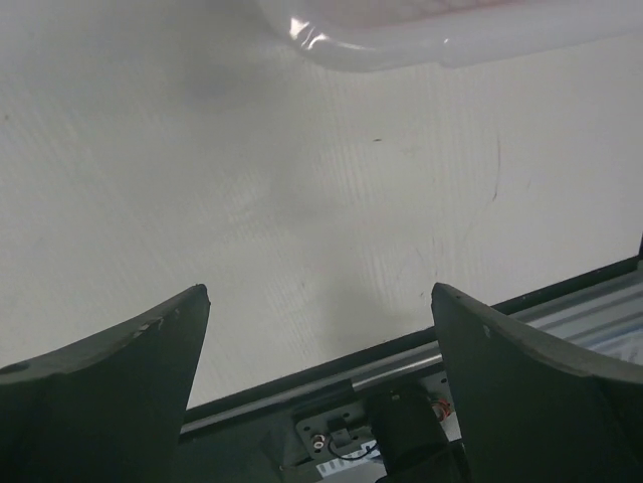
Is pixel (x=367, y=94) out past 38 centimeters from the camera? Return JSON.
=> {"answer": false}
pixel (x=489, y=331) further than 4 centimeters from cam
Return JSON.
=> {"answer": true}
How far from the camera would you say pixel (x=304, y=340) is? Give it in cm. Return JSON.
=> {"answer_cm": 33}
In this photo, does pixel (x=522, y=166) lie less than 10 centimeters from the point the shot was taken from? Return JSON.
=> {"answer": false}
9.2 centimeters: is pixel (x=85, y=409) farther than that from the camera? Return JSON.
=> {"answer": false}
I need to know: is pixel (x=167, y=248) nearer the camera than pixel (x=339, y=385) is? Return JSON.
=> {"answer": true}
